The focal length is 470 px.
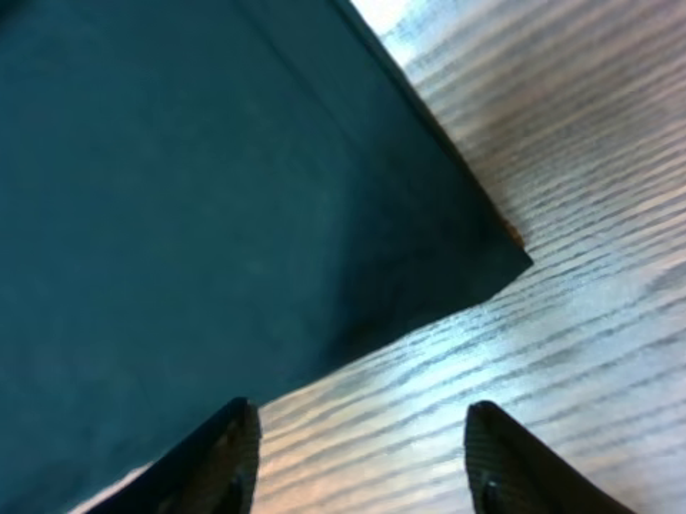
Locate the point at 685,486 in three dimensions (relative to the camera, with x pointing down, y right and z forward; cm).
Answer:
(7.8, 11.7, 15.3)

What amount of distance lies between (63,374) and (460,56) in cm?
18.3

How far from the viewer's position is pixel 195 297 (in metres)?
0.16

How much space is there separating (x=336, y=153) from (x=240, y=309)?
6.3 centimetres

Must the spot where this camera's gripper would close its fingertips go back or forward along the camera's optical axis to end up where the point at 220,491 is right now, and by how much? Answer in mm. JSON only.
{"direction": "back", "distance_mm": 20}

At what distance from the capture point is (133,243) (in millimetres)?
155

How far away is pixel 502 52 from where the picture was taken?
11.1 cm

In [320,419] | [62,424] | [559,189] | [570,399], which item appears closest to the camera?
[559,189]

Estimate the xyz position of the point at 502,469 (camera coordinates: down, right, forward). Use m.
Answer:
(0.033, 0.025, 0.071)

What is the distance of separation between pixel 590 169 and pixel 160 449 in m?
0.18

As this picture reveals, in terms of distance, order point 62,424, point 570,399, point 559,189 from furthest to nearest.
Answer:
1. point 62,424
2. point 570,399
3. point 559,189

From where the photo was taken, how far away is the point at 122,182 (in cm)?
14.6

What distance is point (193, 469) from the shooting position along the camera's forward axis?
0.07 meters

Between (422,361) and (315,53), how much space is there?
99 millimetres

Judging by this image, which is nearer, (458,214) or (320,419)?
(458,214)

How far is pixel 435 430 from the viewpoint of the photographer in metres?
0.16

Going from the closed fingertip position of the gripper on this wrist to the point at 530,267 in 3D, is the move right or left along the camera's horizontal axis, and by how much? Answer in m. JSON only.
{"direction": "right", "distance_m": 0.051}

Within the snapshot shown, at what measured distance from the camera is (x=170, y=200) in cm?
14.5

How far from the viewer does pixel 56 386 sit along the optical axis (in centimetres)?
18.8

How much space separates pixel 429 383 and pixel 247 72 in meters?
0.11

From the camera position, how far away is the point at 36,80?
138 millimetres

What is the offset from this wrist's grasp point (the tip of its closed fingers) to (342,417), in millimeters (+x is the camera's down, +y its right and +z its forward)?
(24, -4, 75)

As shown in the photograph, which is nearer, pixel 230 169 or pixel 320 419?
pixel 230 169

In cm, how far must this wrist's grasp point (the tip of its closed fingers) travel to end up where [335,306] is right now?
5.8

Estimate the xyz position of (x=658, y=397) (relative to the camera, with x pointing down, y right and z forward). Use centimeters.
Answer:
(4.4, 9.9, 14.1)

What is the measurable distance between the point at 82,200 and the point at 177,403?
82 millimetres

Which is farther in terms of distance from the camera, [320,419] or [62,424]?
[62,424]
